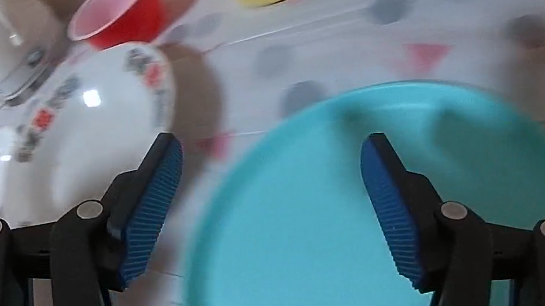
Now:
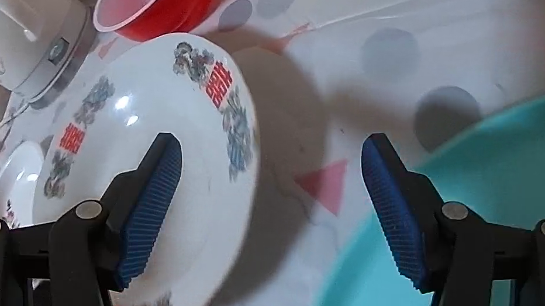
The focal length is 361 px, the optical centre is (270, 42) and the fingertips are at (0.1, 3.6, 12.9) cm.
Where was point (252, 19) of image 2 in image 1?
[187, 38]
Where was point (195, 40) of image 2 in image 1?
[144, 47]
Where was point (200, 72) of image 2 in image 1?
[144, 69]
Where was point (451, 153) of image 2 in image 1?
[293, 119]
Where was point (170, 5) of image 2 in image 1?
[128, 24]
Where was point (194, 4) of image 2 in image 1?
[146, 26]
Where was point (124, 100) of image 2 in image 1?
[88, 90]
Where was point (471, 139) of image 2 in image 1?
[309, 110]
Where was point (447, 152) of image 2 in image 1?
[292, 121]
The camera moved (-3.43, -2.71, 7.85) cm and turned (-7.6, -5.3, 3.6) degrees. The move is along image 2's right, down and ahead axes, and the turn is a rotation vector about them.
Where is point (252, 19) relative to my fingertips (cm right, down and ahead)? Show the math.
Match in image 1: (187, 38)
Lens distortion: small
Without the rotation = (187, 38) rotated by (7.6, 5.3, -3.6) degrees = (219, -6)
Disparity in x = 219 - 252 = -33 px
Pixels from centre = 219 - 270 = -51 px
Depth = (focal length × move right - pixels from centre × move ahead) / disparity = (361 × (-3.43) - (-51) × 7.85) / (-33) = (-1238.23 - (-400.35)) / (-33) = -837.88 / (-33) = 25.4 cm
Right of the camera = (x - centre x) × depth / focal length = (252 - 270) × 25.4 / 361 = -1.3 cm
Down from the camera = (y - centre y) × depth / focal length = (19 - 42) × 25.4 / 361 = -1.6 cm
Offset = (right, down, depth) - fingertips = (-1.3, -1.6, 25.4) - (0.1, 3.6, 12.9) = (-1.4, -5.2, 12.5) cm
Between the fingers? no
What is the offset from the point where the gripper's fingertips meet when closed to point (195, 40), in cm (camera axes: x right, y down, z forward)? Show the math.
Match in image 1: (144, 47)
Lens distortion: small
Without the rotation = (144, 47) rotated by (7.6, 5.3, -3.6) degrees = (179, 6)
Disparity in y = 6 - 40 = -34 px
Pixels from centre = 6 - 42 = -36 px
Depth = (focal length × move down - pixels from centre × move ahead) / disparity = (361 × (-2.71) - (-36) × 7.85) / (-34) = (-978.31 - (-282.6)) / (-34) = -695.71 / (-34) = 20.5 cm
Right of the camera = (x - centre x) × depth / focal length = (195 - 270) × 20.5 / 361 = -4.3 cm
Down from the camera = (y - centre y) × depth / focal length = (40 - 42) × 20.5 / 361 = -0.1 cm
Offset = (right, down, depth) - fingertips = (-4.3, -0.1, 20.5) - (0.1, 3.6, 12.9) = (-4.4, -3.7, 7.6) cm
Between the fingers? no
